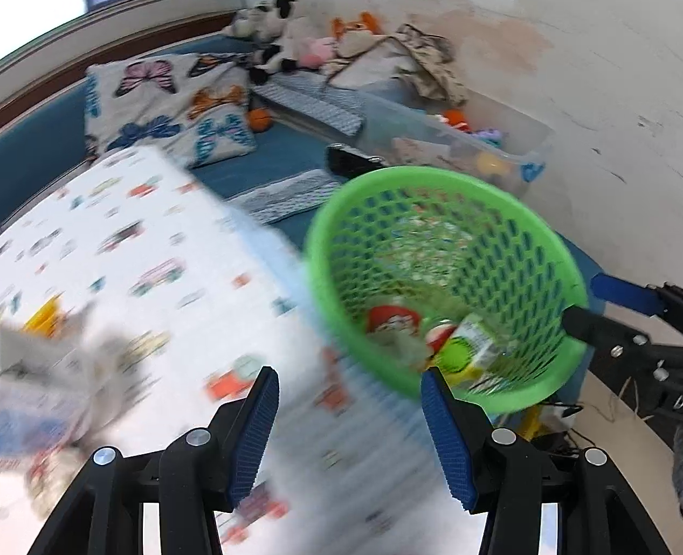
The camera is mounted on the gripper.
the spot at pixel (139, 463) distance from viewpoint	0.067 m.
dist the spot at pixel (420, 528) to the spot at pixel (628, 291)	0.203 m.
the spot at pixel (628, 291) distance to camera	0.163 m.
